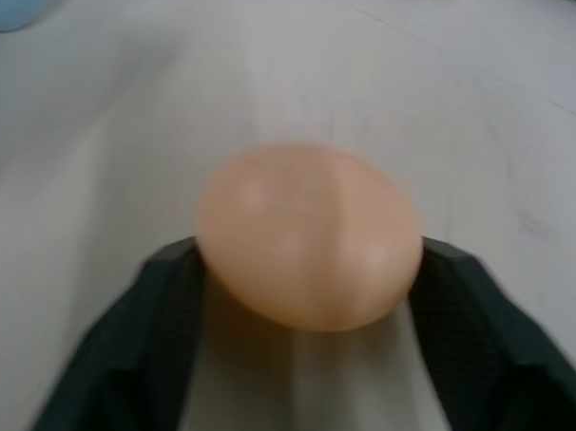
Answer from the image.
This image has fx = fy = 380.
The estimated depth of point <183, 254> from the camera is 7.8 centimeters.
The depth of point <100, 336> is 6.4 centimeters.
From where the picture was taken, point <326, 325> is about 7.5 centimeters away.
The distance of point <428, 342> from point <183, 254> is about 5.5 centimeters.
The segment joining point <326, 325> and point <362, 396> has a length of 2.6 centimeters.
